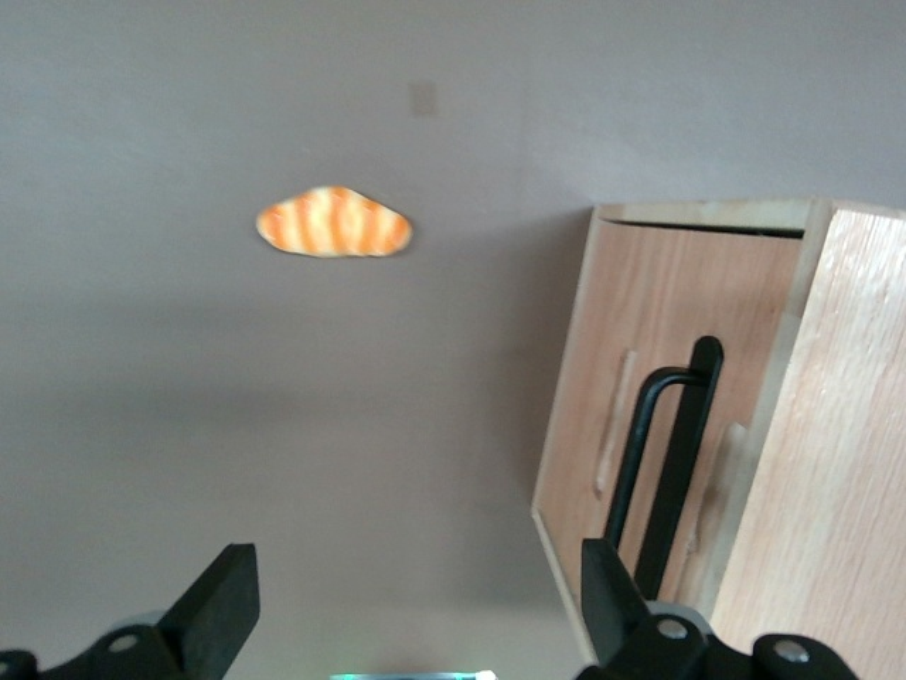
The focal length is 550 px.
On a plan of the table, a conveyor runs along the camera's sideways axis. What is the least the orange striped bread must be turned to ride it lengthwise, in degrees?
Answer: 1°
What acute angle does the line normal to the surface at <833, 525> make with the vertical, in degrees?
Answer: 0°
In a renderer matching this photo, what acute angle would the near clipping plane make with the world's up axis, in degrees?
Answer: 77°
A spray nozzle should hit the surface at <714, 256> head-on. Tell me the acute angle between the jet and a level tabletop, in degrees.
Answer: 0°
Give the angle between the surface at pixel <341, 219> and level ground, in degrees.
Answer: 9°
